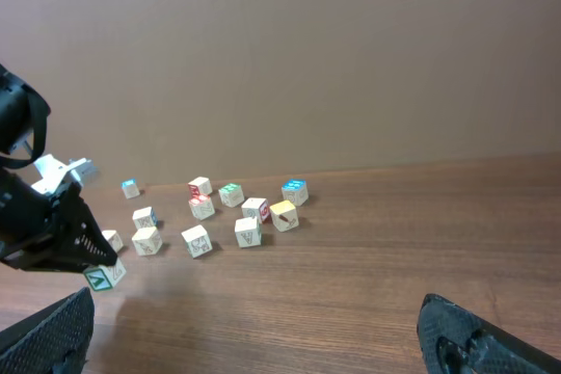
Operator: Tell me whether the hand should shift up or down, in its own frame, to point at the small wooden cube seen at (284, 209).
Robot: down
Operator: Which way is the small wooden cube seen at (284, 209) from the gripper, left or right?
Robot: right
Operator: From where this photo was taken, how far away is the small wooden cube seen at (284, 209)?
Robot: approx. 18.5 inches
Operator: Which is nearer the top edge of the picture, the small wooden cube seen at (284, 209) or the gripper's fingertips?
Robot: the small wooden cube seen at (284, 209)
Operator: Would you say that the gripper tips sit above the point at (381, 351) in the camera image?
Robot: yes
